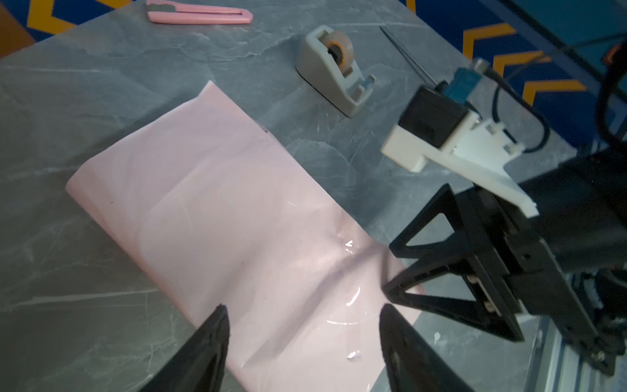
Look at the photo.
- Which is closer: point <96, 174>, point <105, 369>?
- The closer one is point <96, 174>.
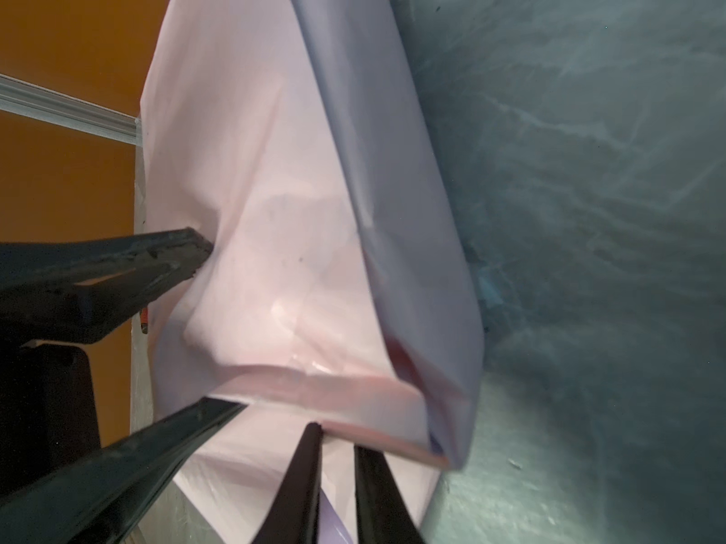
- Which is closer: point <38, 392>, point <189, 527>?
- The closer one is point <38, 392>.
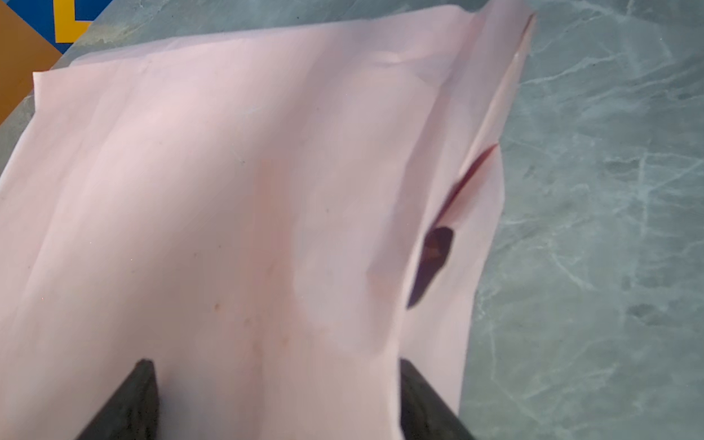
- Which is closer: point <136, 313>, point <621, 131>?
- The closer one is point <136, 313>.
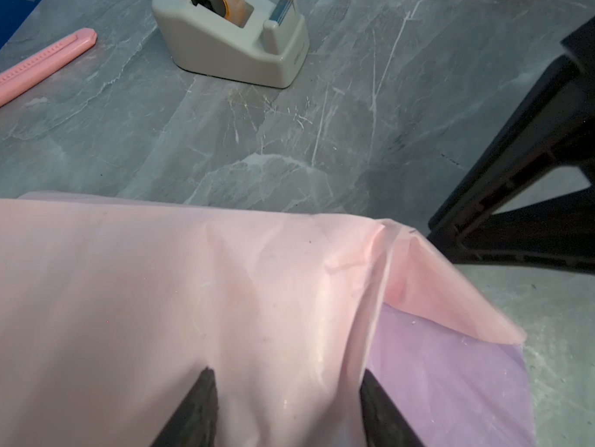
- Which is closer: point <590, 367>, point <107, 379>?
- The closer one is point <107, 379>.
